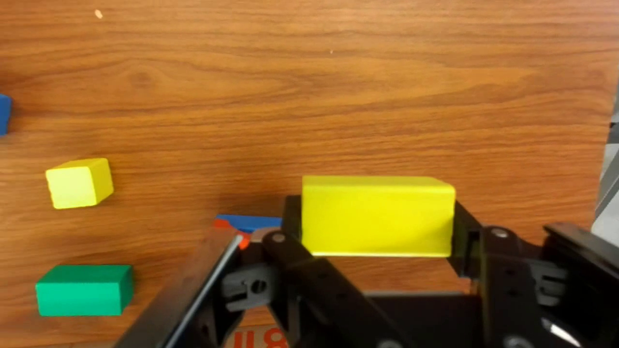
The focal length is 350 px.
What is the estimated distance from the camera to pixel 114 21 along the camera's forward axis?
25.0 centimetres

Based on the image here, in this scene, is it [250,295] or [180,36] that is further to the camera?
[180,36]

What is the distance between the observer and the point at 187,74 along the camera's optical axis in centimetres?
26.3

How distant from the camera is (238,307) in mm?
115

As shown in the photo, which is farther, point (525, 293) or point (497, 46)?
point (497, 46)

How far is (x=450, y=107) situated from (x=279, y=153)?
0.143m

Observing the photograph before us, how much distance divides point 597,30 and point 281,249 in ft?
1.064

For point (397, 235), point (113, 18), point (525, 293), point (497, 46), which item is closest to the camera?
point (525, 293)

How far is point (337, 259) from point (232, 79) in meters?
0.175

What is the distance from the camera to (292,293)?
0.099 metres

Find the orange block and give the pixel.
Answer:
(244,239)

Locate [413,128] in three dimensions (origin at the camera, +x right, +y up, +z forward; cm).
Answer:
(8.4, 3.8, 28.9)

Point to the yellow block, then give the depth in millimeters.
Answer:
[378,216], 145 millimeters

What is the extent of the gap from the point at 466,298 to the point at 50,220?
309 millimetres

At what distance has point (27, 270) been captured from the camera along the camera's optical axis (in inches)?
11.36

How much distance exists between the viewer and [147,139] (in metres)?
0.271

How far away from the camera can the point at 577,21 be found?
0.920 ft

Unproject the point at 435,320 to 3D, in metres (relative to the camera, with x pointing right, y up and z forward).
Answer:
(0.030, -0.035, 0.086)

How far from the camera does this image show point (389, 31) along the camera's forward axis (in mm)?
269
